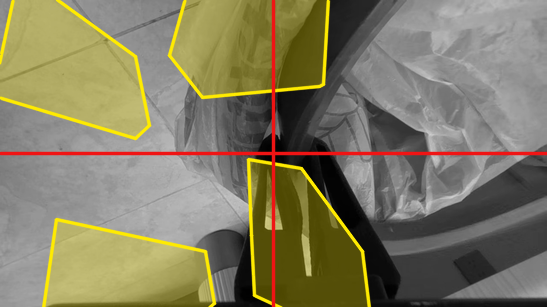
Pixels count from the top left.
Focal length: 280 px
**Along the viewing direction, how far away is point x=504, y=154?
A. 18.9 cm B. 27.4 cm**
A. 18.9 cm

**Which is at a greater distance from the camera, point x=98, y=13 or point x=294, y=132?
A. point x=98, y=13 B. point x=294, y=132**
A. point x=98, y=13

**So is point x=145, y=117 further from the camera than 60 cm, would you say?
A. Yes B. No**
B. No

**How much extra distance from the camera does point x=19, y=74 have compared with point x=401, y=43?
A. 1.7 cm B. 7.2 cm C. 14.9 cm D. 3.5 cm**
C. 14.9 cm

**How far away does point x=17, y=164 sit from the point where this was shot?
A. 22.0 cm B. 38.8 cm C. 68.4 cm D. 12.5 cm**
B. 38.8 cm

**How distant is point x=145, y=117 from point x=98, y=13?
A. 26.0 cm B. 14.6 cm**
B. 14.6 cm

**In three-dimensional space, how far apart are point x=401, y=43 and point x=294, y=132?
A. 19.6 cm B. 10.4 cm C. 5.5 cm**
B. 10.4 cm

